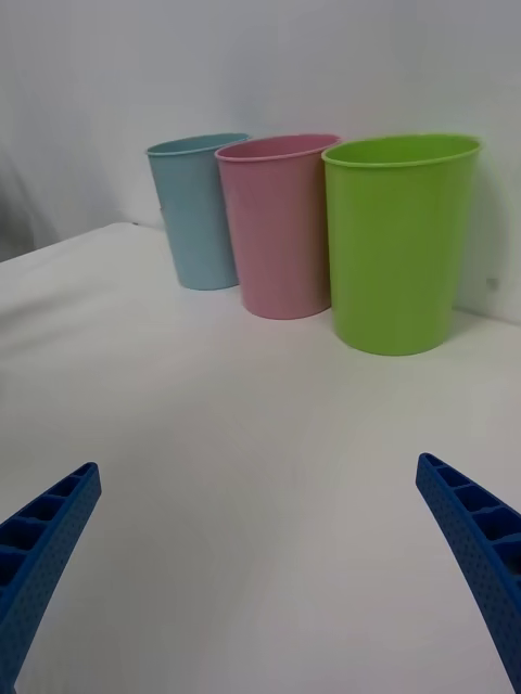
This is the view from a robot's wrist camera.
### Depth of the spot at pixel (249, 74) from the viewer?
65 cm.

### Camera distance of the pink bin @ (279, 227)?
54 cm.

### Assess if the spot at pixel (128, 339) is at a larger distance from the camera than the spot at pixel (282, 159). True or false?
True.

